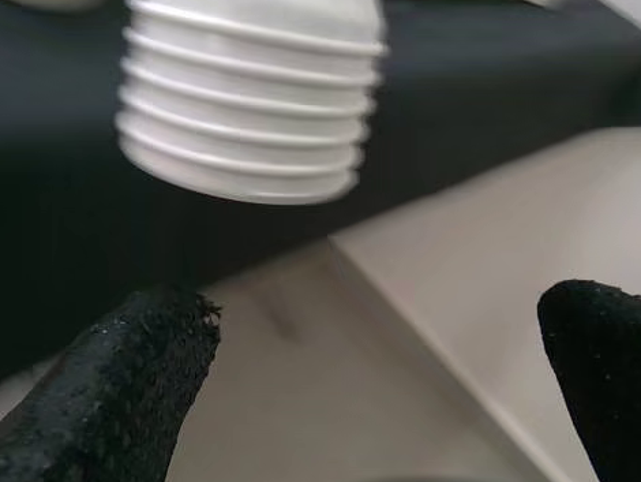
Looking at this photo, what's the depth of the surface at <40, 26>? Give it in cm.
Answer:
about 20.5 cm
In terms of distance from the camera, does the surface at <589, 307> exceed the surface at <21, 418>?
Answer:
yes
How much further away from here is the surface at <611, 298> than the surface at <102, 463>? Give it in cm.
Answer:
about 2.2 cm
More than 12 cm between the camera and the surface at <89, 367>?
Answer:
no
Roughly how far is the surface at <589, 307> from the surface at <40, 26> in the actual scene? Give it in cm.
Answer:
about 20.8 cm
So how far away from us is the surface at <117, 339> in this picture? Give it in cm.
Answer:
about 7.2 cm
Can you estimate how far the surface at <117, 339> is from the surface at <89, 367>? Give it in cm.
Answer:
about 0.6 cm
